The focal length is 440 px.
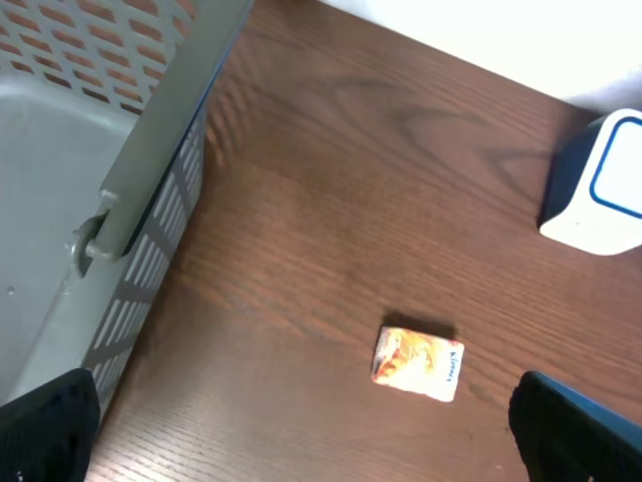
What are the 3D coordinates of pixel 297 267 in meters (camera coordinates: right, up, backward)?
(-0.024, -0.026, -0.429)

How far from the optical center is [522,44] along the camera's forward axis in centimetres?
45.7

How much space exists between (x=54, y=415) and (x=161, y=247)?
0.767 feet

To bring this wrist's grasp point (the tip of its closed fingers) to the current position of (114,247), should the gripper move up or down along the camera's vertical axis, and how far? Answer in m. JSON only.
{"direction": "up", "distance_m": 0.032}

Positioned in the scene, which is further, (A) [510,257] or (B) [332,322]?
(A) [510,257]

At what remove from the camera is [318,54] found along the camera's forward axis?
1.576ft

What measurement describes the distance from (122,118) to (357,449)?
14.96 inches

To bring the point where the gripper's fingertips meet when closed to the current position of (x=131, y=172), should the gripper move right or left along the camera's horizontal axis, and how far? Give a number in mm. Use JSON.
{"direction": "left", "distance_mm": 59}

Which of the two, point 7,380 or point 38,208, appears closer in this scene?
point 7,380

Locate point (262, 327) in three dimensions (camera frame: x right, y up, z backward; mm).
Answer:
(-56, -82, -412)

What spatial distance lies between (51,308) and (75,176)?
0.123 metres

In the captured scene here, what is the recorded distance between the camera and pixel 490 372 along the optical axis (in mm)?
437

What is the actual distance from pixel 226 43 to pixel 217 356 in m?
0.302

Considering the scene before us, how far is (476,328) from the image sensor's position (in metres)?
0.444

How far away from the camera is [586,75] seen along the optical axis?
0.468m

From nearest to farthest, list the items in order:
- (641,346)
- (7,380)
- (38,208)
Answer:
1. (7,380)
2. (38,208)
3. (641,346)

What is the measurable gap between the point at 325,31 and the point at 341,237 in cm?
23.7

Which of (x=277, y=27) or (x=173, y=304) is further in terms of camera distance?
(x=277, y=27)

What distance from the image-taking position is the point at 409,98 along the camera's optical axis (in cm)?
48.6

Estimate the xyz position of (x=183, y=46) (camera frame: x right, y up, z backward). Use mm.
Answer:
(-54, 76, -166)

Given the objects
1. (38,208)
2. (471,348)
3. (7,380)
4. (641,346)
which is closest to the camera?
(7,380)

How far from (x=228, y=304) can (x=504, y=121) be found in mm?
366

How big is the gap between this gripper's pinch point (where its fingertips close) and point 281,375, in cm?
32.6

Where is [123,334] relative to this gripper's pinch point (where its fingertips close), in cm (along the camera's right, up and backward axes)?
(-12.5, -2.7, -18.5)

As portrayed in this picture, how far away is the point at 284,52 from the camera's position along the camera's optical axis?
474mm

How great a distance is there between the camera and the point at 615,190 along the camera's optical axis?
41.8 centimetres

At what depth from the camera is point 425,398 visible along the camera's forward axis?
42.2 cm
